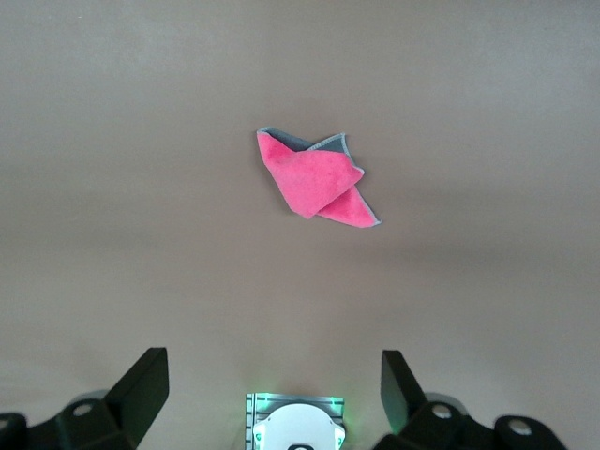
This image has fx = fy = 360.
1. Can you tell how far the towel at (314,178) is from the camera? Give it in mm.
~521 millimetres
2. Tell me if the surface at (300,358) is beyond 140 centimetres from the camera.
no
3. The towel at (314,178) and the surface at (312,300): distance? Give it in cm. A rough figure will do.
~23 centimetres
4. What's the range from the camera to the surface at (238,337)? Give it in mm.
~666 millimetres
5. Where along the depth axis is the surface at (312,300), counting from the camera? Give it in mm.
~640 millimetres
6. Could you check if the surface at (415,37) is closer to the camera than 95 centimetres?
yes
